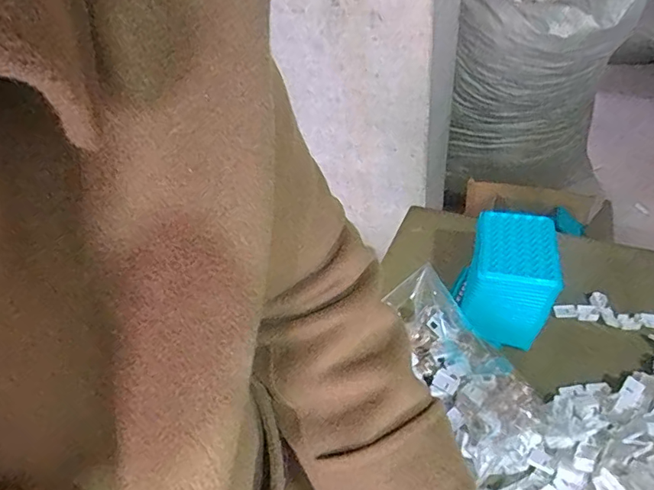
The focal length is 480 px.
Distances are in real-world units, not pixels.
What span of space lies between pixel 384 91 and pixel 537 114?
2.159 ft

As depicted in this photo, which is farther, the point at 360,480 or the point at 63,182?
the point at 360,480

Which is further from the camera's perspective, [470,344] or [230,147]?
[470,344]

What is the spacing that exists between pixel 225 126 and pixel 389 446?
0.684 ft

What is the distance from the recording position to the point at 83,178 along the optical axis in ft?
0.52

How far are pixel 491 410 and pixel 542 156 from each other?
139.3 centimetres

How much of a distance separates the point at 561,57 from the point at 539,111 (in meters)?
0.31

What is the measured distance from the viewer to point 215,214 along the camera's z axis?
16.4 centimetres

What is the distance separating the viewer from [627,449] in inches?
18.32

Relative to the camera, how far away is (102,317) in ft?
0.54

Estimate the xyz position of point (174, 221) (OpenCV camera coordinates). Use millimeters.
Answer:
(-52, -8, 164)

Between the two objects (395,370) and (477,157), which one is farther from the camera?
(477,157)

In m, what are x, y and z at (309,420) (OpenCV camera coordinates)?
(-0.011, 0.111, 0.302)

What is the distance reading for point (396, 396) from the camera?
0.954 ft

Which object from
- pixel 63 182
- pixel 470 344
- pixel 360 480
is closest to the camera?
pixel 63 182

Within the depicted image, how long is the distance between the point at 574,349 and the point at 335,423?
0.47 m

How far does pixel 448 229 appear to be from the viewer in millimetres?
781

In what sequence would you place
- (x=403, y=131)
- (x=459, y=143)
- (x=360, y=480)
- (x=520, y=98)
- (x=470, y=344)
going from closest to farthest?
(x=360, y=480) → (x=470, y=344) → (x=403, y=131) → (x=520, y=98) → (x=459, y=143)

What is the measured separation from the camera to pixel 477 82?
137.7cm

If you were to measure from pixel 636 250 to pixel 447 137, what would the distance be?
90.5cm

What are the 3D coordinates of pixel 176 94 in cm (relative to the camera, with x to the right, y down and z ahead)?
(-5.0, -5.1, 16.1)

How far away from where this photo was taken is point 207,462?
0.16 m

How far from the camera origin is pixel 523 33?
1.17 metres
